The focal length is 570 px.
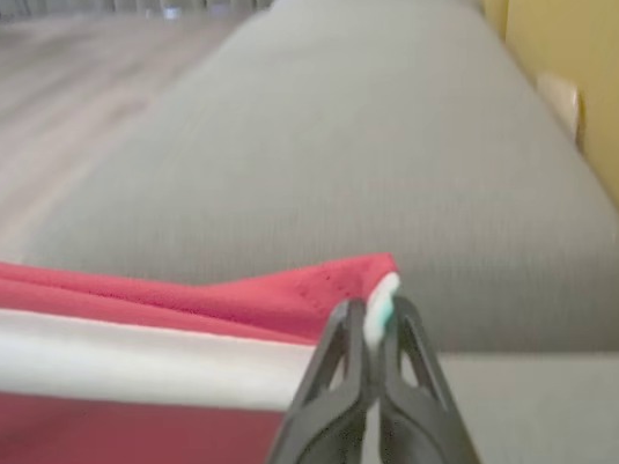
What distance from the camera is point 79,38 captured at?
118.98 inches

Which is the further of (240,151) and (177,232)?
(240,151)

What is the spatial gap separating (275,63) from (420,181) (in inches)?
16.23

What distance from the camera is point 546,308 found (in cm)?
43.9

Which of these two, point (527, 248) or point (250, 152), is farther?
point (250, 152)

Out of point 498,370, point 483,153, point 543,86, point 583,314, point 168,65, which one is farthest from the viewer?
point 168,65

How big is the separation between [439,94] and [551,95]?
18.7cm

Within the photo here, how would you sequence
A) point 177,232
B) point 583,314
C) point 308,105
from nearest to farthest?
point 583,314 → point 177,232 → point 308,105

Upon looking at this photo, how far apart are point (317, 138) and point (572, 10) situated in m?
0.452

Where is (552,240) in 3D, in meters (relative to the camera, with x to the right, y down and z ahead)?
(0.200, 0.006, 0.455)

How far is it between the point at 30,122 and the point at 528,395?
77.64 inches

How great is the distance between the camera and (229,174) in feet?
1.818

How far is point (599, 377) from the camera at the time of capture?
28.9 centimetres

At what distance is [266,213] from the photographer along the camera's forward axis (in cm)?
49.8

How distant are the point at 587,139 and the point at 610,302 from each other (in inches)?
11.80

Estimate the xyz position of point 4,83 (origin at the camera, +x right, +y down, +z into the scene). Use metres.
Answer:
(-1.181, -0.571, 2.369)

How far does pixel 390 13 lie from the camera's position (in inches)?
44.77

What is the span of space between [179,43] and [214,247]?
2521mm

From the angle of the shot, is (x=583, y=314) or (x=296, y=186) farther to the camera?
(x=296, y=186)

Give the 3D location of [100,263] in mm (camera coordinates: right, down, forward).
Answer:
(-172, 27, 490)

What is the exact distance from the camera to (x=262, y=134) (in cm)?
61.9

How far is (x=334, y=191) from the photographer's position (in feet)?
1.675

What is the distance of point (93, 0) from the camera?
3.632m
